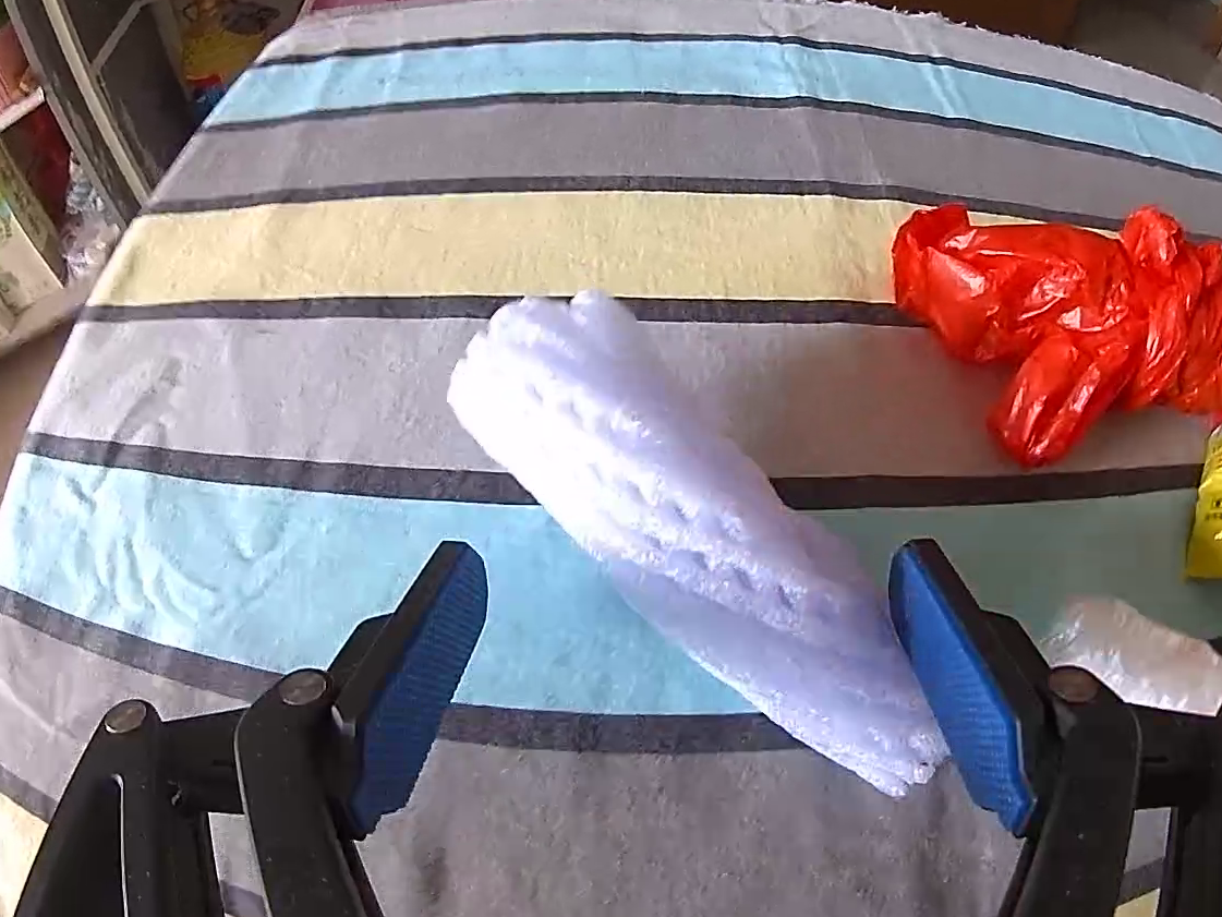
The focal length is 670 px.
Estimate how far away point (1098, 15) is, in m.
1.673
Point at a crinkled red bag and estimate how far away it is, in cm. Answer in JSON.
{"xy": [1098, 318], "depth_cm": 13.7}
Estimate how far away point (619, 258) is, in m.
0.185
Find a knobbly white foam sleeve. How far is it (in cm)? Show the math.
Pixel: (688, 540)
Edge pixels: (640, 615), (773, 490)
Size in the image = sqrt((773 - 640)**2 + (615 - 490)**2) = 183 px
Real size ~ 3.3 cm
Distance from the camera = focal length * real size / size in the image = 670 * 3.3 / 183 = 12.1 cm
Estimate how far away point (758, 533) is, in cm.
10.9
